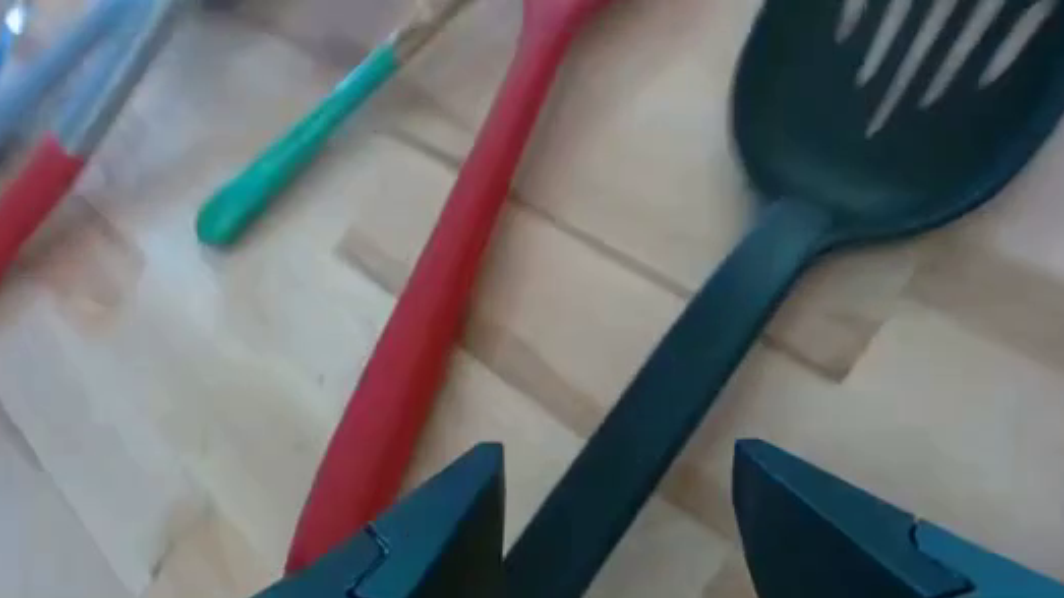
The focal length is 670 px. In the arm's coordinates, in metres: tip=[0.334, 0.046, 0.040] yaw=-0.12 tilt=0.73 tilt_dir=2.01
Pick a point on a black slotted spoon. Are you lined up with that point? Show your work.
Black slotted spoon: at (898, 102)
Going straight down, the gripper lands at: (708, 490)
Error right in the image ≈ 0.049 m
Error up in the image ≈ 0.086 m
Image right, in the arm's axes = (cos(yaw), sin(yaw)) = (cos(-0.12), sin(-0.12)) = (0.993, -0.120)
Image up, in the arm's axes = (-sin(yaw), cos(yaw)) = (0.120, 0.993)
Move = error right × image right + error up × image up = 0.049 × (0.993, -0.120) + 0.086 × (0.120, 0.993) = (0.059, 0.080) m
New position = tip + move = (0.334, 0.046) + (0.059, 0.080) = (0.393, 0.126) m
Distance to move = √(0.059² + 0.080²) = 0.099 m
Lined up (within 0.02 m)? 0.099 ≥ 0.02, so no
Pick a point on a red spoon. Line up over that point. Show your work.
Red spoon: at (438, 265)
Going straight down, the gripper lands at: (708, 490)
Error right in the image ≈ -0.069 m
Error up in the image ≈ 0.061 m
Image right, in the arm's axes = (cos(yaw), sin(yaw)) = (cos(-0.12), sin(-0.12)) = (0.993, -0.120)
Image up, in the arm's axes = (-sin(yaw), cos(yaw)) = (0.120, 0.993)
Move = error right × image right + error up × image up = -0.069 × (0.993, -0.120) + 0.061 × (0.120, 0.993) = (-0.061, 0.069) m
New position = tip + move = (0.334, 0.046) + (-0.061, 0.069) = (0.273, 0.115) m
Distance to move = √((-0.061)² + 0.069²) = 0.092 m
Lined up already (within 0.02 m)? 0.092 ≥ 0.02, so no
